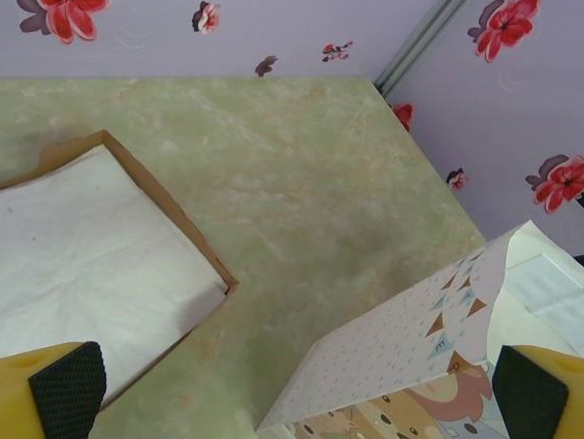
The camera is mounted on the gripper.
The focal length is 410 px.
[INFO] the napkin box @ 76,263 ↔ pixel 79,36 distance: 0.263 m.
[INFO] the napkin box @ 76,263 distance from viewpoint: 0.346 m.
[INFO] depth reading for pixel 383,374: 0.237 m.
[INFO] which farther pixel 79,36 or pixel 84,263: Pixel 79,36.
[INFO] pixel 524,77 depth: 0.654 m.
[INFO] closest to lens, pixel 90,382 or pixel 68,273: Pixel 90,382.
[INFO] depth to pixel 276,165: 0.558 m.
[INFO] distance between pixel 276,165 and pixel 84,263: 0.285 m.
